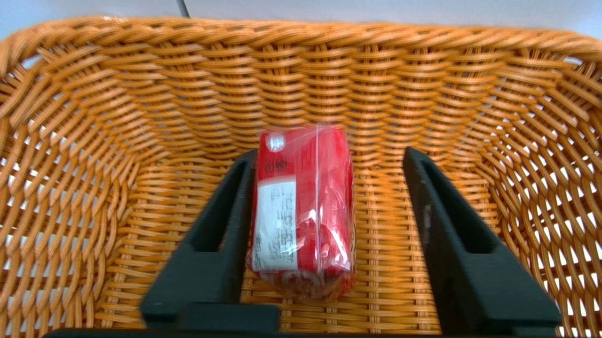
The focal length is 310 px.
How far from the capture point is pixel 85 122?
170mm

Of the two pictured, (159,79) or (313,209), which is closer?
(313,209)

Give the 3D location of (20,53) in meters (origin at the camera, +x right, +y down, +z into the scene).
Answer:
(-0.134, -0.056, 0.143)

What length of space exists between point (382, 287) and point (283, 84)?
0.422 ft

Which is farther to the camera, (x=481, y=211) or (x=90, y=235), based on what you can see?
(x=481, y=211)

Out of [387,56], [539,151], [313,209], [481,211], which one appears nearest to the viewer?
[313,209]

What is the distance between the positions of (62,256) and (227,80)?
125mm

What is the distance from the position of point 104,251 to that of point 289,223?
134mm

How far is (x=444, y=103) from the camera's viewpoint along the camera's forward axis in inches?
6.87

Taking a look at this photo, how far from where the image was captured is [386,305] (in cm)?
17.2

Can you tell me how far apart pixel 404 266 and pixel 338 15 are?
0.146 meters

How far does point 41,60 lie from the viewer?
0.148 metres

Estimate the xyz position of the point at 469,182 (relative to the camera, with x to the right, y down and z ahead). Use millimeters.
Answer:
(111, 8, 204)

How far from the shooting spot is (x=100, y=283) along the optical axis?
170 mm

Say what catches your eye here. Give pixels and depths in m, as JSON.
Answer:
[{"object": "red carton", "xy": [301, 211], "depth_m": 0.108}]

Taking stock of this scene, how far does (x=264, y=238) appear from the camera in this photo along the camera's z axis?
107mm

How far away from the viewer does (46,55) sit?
0.148m

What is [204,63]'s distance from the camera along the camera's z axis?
0.517 ft
